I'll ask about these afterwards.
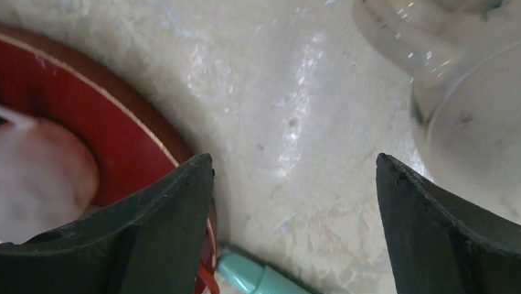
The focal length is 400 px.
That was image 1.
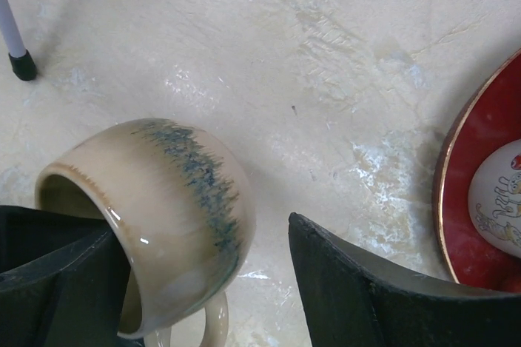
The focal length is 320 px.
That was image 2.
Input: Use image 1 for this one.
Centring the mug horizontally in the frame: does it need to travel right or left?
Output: right
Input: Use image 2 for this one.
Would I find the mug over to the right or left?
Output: right
